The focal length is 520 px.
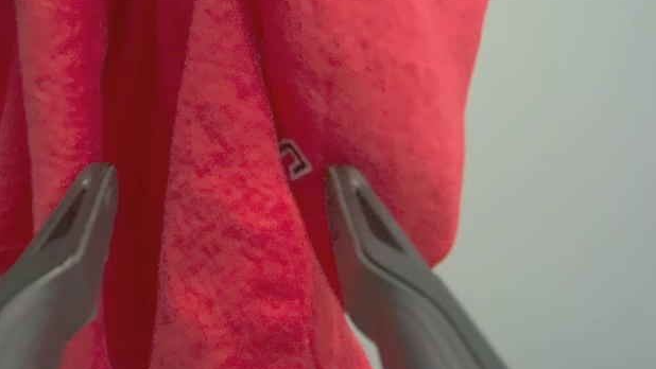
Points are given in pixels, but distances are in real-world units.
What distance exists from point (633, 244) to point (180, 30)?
25.23 inches

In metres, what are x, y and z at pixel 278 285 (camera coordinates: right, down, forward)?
(-0.010, 0.021, 0.110)

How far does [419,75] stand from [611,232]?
0.599 meters

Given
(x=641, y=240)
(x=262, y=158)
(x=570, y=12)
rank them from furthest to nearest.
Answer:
(x=641, y=240), (x=570, y=12), (x=262, y=158)

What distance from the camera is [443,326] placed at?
78 millimetres

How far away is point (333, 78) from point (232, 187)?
3.0 centimetres

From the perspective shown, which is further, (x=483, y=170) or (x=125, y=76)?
(x=483, y=170)

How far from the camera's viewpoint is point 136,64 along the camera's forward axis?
11.2 centimetres

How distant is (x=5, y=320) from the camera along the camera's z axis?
0.065 m

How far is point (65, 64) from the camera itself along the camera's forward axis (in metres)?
0.096

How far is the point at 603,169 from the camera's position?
621mm

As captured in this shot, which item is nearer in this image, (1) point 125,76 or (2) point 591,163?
(1) point 125,76

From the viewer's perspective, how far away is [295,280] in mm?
111

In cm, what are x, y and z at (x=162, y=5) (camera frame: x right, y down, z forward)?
(-3.6, -3.9, 10.8)

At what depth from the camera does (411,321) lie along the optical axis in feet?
0.258

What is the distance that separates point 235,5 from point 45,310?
0.217ft

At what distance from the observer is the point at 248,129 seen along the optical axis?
0.342 feet

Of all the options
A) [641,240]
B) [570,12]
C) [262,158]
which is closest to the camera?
[262,158]

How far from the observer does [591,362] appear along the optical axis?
69.7 centimetres

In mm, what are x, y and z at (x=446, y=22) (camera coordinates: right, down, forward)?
(27, -39, 130)

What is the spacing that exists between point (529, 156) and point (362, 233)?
58.3cm

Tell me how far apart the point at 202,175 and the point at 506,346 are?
68.6cm
